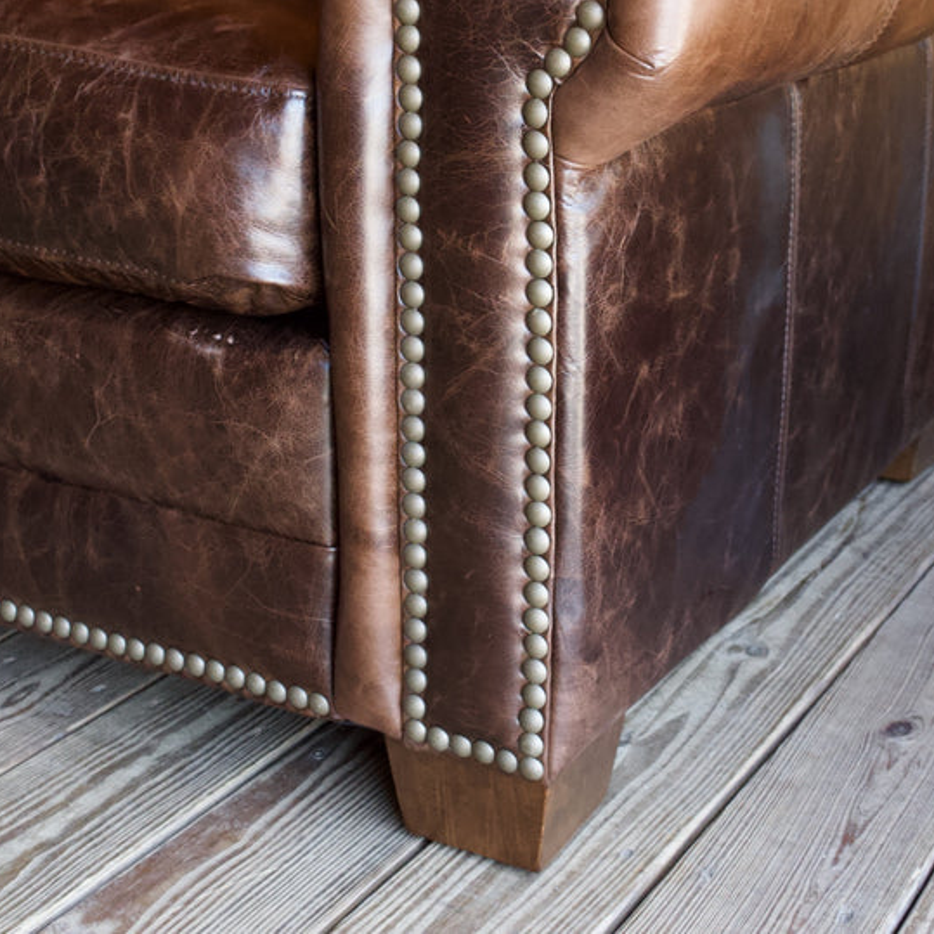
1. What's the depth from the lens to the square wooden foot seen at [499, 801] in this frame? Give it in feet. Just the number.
5.2
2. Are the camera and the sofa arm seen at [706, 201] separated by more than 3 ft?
yes
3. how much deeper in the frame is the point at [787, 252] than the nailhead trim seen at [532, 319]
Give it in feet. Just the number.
0.9
